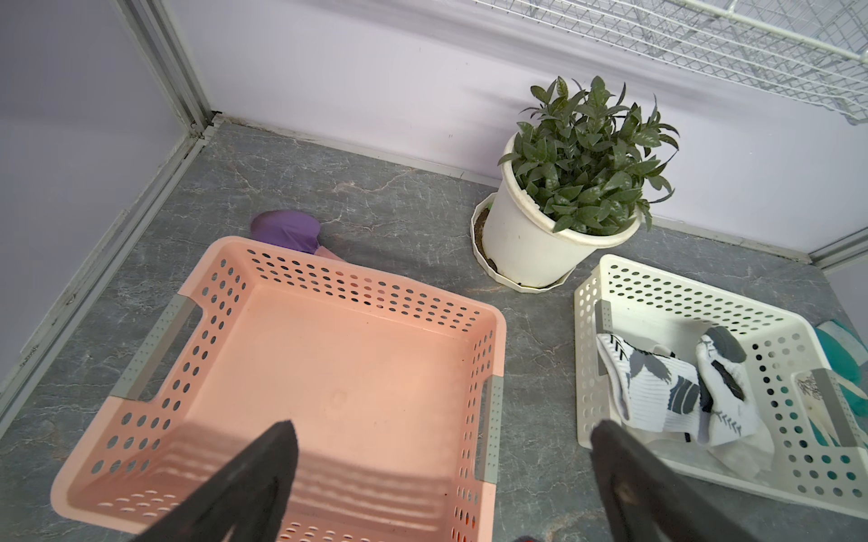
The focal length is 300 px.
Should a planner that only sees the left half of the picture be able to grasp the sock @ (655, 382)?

no

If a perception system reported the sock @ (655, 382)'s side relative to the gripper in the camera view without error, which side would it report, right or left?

right

